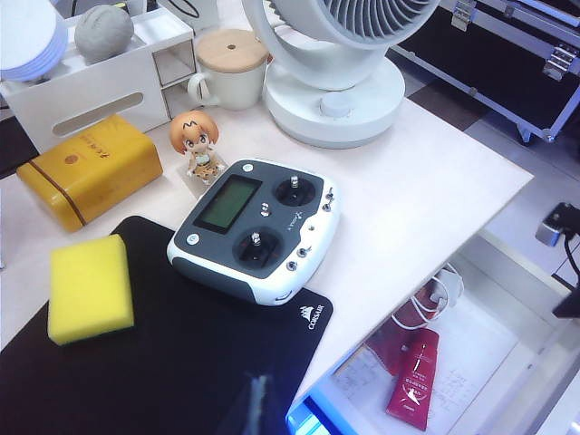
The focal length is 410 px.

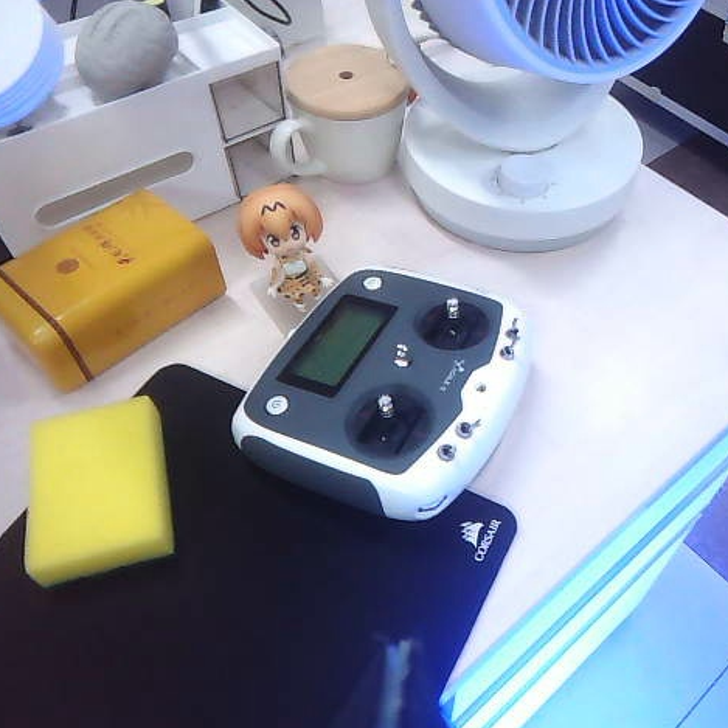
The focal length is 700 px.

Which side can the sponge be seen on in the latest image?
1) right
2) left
2) left
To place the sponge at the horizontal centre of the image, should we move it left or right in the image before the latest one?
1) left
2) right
2) right
